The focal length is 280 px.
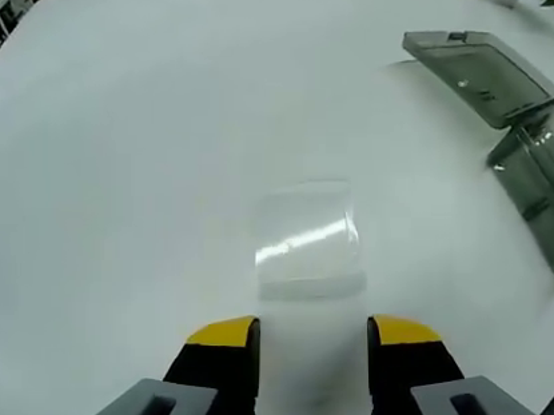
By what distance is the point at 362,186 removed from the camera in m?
0.16

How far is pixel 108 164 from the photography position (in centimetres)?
16.9

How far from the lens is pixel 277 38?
0.745ft

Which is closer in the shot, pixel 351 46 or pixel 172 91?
pixel 172 91

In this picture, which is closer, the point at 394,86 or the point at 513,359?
the point at 513,359

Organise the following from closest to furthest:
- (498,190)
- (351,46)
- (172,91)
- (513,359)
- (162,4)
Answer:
1. (513,359)
2. (498,190)
3. (172,91)
4. (351,46)
5. (162,4)

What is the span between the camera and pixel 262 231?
0.15 m

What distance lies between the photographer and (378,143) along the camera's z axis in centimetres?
17.4

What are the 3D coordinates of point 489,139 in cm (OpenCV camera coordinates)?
(17.3, -5.5, 17.8)

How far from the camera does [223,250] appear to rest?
14.5 cm

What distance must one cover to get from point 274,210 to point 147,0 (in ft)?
1.23

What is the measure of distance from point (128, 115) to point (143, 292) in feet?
0.44

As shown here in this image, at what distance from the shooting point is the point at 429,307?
0.423 feet

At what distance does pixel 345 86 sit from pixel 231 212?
0.426 feet

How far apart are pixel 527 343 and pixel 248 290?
0.18m

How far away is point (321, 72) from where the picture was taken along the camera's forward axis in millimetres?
204

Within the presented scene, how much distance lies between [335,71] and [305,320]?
18.5 cm

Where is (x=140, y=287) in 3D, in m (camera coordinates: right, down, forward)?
(-0.075, 0.043, 0.136)

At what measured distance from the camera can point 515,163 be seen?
0.455 ft

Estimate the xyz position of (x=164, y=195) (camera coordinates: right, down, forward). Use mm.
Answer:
(-67, -7, 159)

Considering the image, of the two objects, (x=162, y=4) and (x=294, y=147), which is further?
(x=162, y=4)

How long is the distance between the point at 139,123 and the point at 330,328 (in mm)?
184

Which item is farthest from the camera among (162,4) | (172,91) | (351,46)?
(162,4)
